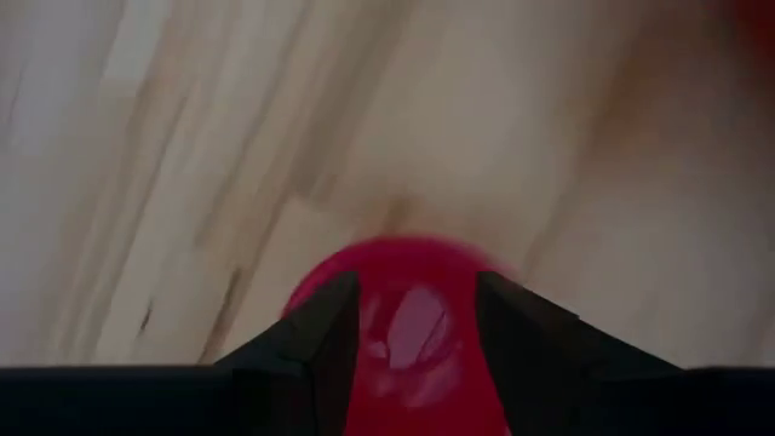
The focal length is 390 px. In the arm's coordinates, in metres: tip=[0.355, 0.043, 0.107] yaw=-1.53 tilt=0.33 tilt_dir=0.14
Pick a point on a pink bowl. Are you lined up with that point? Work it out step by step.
Pink bowl: at (412, 308)
Going straight down, the gripper lands at: (418, 258)
Error right in the picture ≈ -0.003 m
Error up in the picture ≈ -0.026 m
Picture right, in the arm's axes = (cos(yaw), sin(yaw)) = (cos(-1.53), sin(-1.53)) = (0.041, -0.999)
Picture up, in the arm's axes = (-sin(yaw), cos(yaw)) = (0.999, 0.041)
Move = error right × picture right + error up × picture up = -0.003 × (0.041, -0.999) + (-0.026) × (0.999, 0.041) = (-0.026, 0.002) m
New position = tip + move = (0.355, 0.043) + (-0.026, 0.002) = (0.329, 0.045) m
Length of the move = √((-0.026)² + 0.002²) = 0.026 m
Lined up (within 0.02 m)? 0.026 ≥ 0.02, so no
